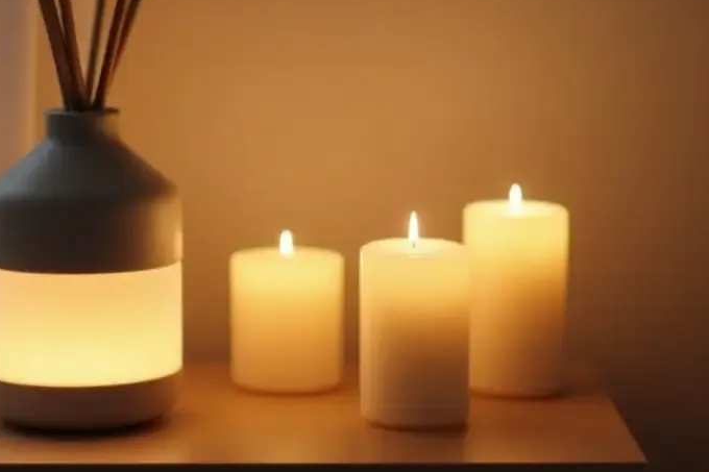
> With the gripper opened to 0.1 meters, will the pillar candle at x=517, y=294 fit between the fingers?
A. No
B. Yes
B
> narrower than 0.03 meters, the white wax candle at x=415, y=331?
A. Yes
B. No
B
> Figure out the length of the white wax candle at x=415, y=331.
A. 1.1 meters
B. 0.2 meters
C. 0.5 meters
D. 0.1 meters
D
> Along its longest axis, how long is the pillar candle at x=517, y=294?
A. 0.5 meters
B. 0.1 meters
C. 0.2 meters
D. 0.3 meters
B
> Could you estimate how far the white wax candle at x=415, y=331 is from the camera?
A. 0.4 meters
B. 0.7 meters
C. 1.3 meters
C
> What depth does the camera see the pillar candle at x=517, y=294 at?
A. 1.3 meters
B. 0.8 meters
A
